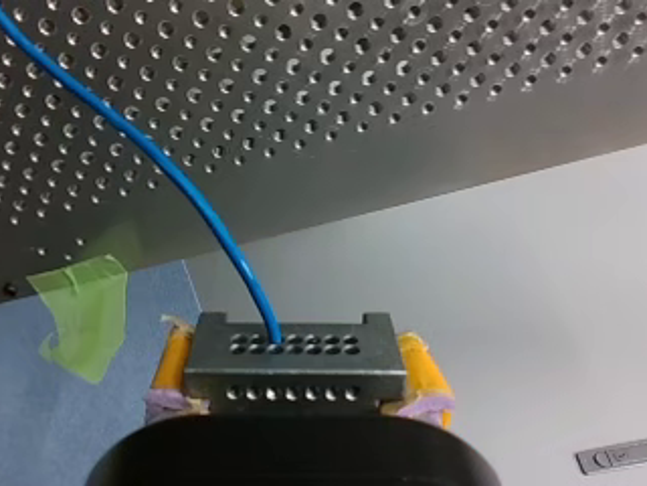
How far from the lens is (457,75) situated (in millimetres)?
363

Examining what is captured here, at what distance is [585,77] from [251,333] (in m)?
0.315

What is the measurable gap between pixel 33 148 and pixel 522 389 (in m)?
0.640

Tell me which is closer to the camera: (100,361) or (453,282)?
(100,361)

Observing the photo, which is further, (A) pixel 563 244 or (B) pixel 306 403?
(A) pixel 563 244

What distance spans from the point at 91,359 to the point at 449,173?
0.911 ft

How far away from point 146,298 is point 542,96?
410 mm

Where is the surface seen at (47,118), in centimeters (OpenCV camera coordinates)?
(-16.7, -7.5, 36.2)

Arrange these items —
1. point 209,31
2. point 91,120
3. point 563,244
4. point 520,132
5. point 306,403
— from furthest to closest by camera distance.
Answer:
1. point 563,244
2. point 520,132
3. point 91,120
4. point 209,31
5. point 306,403

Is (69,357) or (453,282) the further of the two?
(453,282)

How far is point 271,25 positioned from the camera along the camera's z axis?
33.4cm

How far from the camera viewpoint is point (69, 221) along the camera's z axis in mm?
409

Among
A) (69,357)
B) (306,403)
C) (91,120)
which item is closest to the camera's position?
(306,403)

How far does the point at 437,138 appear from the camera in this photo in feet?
1.279

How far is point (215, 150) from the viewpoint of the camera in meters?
0.386

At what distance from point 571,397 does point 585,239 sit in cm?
19.4

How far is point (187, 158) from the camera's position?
0.389 m

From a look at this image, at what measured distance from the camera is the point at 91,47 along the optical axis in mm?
333

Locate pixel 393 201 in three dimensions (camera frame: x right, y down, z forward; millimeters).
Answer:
(47, -28, 420)

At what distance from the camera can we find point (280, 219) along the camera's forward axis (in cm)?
42.3

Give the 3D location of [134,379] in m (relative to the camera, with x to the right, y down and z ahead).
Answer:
(-0.196, 0.141, 0.617)

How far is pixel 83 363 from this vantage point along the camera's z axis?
41.5 centimetres

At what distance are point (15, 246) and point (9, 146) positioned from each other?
0.266 feet
